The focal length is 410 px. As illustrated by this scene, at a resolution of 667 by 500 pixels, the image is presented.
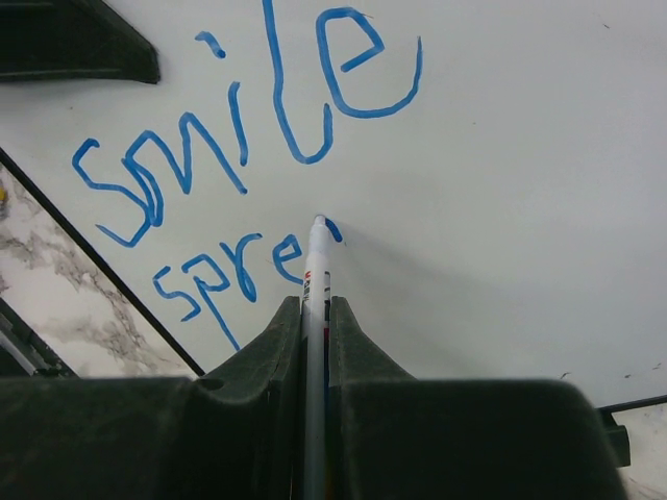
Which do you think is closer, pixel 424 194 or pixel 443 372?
pixel 424 194

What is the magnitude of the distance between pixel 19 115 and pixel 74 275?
1.060ft

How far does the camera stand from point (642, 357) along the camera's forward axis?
21.0 cm

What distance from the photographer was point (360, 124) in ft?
0.531

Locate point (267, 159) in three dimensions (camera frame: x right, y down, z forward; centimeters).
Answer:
(-2.9, -3.9, 17.4)

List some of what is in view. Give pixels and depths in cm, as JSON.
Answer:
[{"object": "slim white marker", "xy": [315, 255], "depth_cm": 15.9}]

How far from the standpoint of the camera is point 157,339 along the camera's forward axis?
389mm

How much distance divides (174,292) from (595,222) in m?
0.206

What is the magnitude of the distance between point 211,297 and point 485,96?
163 mm

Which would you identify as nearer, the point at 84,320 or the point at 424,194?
the point at 424,194

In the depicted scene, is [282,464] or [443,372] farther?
[443,372]

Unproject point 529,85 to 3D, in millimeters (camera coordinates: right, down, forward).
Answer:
(70, -61, 148)

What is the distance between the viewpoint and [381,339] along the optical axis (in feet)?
0.728

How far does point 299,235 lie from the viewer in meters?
0.193

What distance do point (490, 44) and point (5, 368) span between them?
0.587 m

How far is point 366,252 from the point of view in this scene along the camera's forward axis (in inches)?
7.63

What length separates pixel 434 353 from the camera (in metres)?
0.224

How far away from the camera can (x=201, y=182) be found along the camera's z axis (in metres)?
0.184
